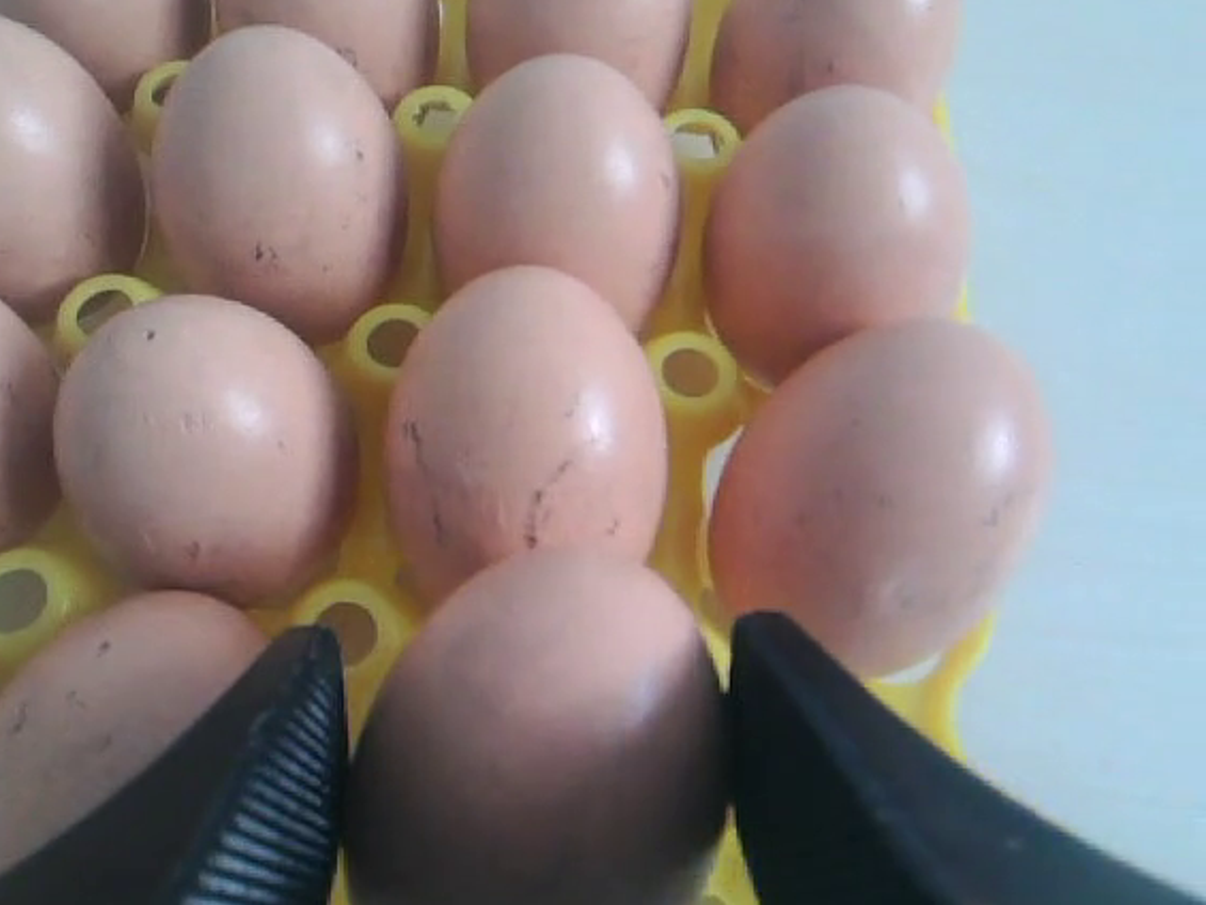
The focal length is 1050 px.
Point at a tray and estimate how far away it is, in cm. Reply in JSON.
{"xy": [383, 342], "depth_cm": 17.2}
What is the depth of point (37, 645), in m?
0.148
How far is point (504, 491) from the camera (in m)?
0.139
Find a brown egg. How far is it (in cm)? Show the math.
Pixel: (536, 788)
Edges: (357, 754), (724, 754)
Apparent span = 724 - 357 = 367 px
Real span ~ 3.7 cm
Distance = focal length * real span / apparent span = 1050 * 3.7 / 367 = 10.6 cm
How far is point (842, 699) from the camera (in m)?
0.095
